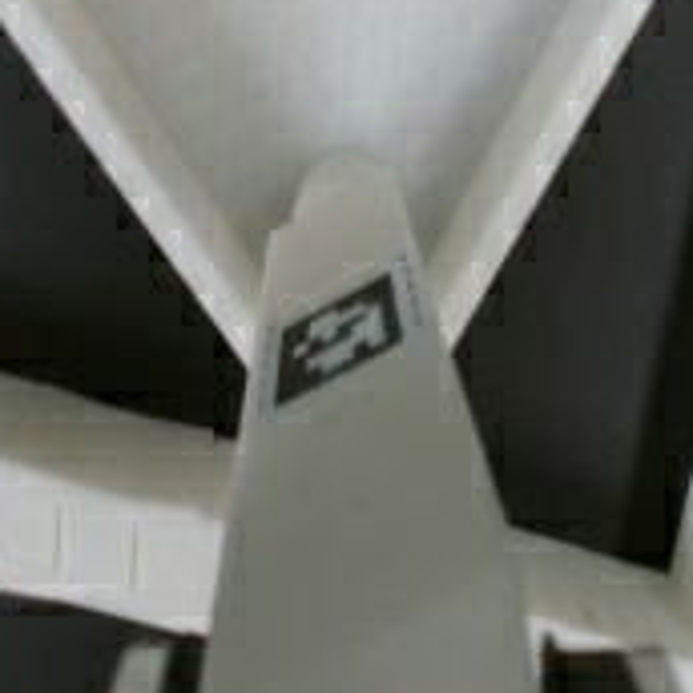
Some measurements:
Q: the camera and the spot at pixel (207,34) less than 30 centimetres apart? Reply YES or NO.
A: YES
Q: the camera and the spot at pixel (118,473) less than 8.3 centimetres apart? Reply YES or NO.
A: NO
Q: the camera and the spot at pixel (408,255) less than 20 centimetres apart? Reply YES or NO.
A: YES
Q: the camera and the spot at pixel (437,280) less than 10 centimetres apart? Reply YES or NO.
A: NO
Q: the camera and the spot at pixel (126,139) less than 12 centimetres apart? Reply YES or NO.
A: NO
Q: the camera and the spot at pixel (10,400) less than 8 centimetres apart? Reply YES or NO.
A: NO
